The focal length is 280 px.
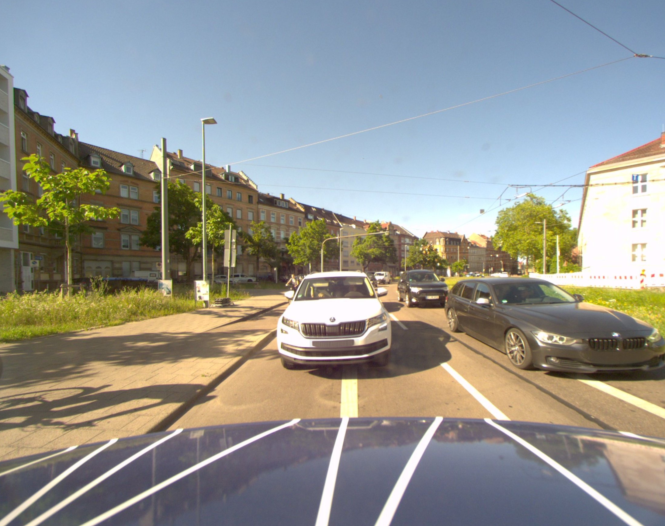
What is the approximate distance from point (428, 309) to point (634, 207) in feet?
105

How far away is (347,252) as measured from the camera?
80.1 metres

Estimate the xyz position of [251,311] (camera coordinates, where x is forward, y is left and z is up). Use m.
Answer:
(12.75, 3.63, -2.22)

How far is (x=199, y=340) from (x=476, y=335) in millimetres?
6663

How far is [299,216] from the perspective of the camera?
218 ft

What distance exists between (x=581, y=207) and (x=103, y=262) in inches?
2943

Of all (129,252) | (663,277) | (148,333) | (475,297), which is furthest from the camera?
(129,252)

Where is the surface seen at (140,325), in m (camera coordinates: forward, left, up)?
(8.98, 6.02, -1.98)

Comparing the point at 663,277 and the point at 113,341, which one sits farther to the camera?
the point at 663,277

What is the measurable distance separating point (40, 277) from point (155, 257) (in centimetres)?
1542

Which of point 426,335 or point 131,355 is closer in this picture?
point 131,355

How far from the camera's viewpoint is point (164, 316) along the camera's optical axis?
10.3 m

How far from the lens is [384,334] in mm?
4145

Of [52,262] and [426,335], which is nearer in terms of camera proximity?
[426,335]

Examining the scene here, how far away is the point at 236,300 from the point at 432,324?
1230 cm

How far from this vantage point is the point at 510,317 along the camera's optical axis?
455 centimetres

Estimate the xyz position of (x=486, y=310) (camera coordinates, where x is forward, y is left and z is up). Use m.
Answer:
(5.73, -3.33, -1.02)

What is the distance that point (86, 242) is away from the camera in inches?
1496

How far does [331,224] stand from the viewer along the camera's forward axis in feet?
244

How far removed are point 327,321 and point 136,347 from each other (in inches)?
197

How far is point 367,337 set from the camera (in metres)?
4.15

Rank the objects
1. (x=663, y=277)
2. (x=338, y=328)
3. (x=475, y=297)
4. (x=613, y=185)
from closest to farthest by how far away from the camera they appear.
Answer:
(x=338, y=328)
(x=475, y=297)
(x=663, y=277)
(x=613, y=185)

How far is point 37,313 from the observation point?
8.25m
